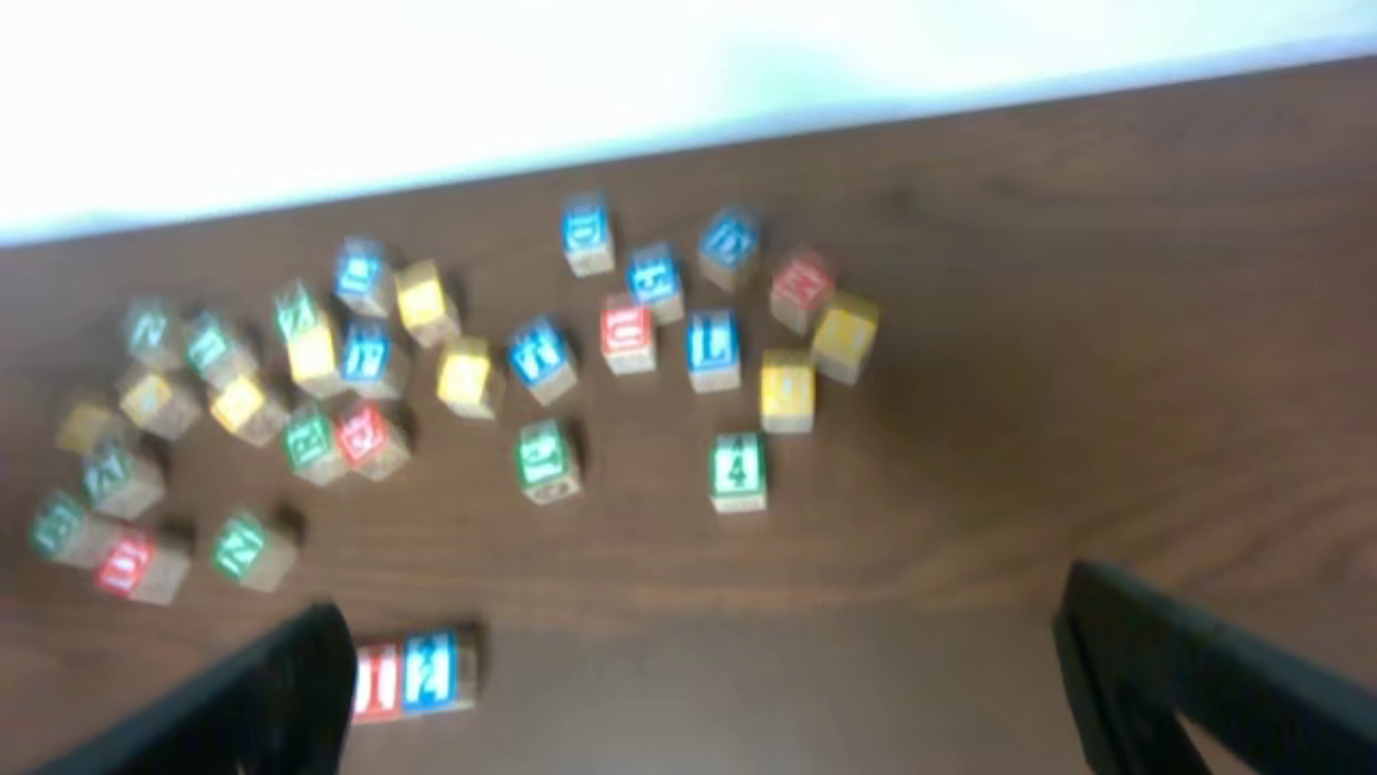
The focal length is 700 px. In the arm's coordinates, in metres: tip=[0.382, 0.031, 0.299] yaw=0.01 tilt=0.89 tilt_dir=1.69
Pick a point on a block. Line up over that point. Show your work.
Block: at (538, 351)
Spot straight below the gripper: (757, 706)
Error right in the image ≈ -0.131 m
Error up in the image ≈ 0.204 m
Image right, in the arm's axes = (cos(yaw), sin(yaw)) = (cos(0.01), sin(0.01)) = (1.000, 0.010)
Image up, in the arm's axes = (-sin(yaw), cos(yaw)) = (-0.010, 1.000)
Move = error right × image right + error up × image up = -0.131 × (1.000, 0.010) + 0.204 × (-0.010, 1.000) = (-0.133, 0.203) m
Goal = tip + move = (0.382, 0.031) + (-0.133, 0.203) = (0.249, 0.234) m
Length of the move = √((-0.133)² + 0.203²) = 0.243 m
Lined up before moving (within 0.02 m)? 0.243 ≥ 0.02, so no
